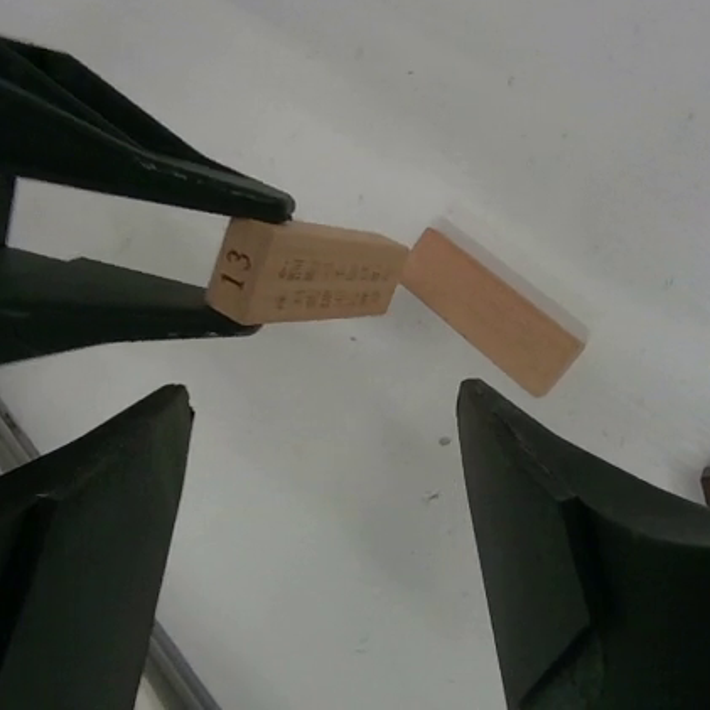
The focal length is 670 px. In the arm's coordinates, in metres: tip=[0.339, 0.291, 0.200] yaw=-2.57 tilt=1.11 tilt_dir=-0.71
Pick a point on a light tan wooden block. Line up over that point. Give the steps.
Light tan wooden block: at (282, 272)
Going straight down, the gripper lands at: (531, 404)
Gap right in the picture: about -0.016 m
Gap up in the picture: about 0.032 m
Picture right, in the arm's axes = (cos(yaw), sin(yaw)) = (cos(-2.57), sin(-2.57)) = (-0.841, -0.541)
Picture up, in the arm's axes = (-sin(yaw), cos(yaw)) = (0.541, -0.841)
Move = gap right * picture right + gap up * picture up = -0.016 * (-0.841, -0.541) + 0.032 * (0.541, -0.841) = (0.031, -0.018) m
Goal = tip + move = (0.339, 0.291) + (0.031, -0.018) = (0.370, 0.273) m
Length of the move = sqrt(0.031^2 + (-0.018)^2) = 0.036 m
Lined up before the move (within 0.02 m)? 0.036 >= 0.02, so no
